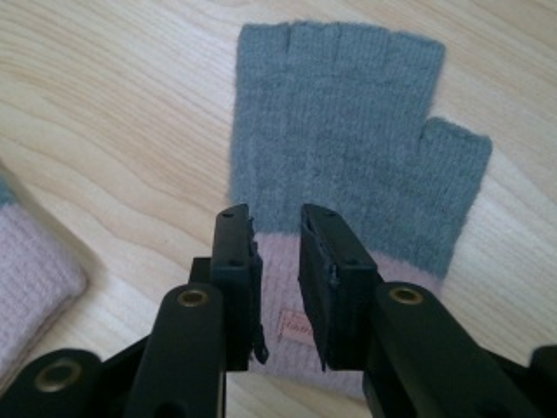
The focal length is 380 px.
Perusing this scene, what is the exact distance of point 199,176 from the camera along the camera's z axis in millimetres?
170

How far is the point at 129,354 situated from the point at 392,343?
0.04 meters

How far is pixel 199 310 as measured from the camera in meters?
0.06

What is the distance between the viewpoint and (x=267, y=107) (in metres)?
0.17

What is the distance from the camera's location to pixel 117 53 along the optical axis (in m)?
0.18

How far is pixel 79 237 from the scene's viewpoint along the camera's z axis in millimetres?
166

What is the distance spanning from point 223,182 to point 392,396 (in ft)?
0.40

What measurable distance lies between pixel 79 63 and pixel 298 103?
11.3 centimetres

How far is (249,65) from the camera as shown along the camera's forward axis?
17.1 cm

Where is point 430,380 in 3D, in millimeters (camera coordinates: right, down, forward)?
(20, 23, 52)

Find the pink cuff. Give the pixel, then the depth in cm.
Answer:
[284, 321], 14.9 cm

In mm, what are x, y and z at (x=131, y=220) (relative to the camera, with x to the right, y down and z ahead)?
(-67, 5, 167)

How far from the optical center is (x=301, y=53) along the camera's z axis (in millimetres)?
169

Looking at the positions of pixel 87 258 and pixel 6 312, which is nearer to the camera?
pixel 6 312

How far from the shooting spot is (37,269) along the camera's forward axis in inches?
5.83
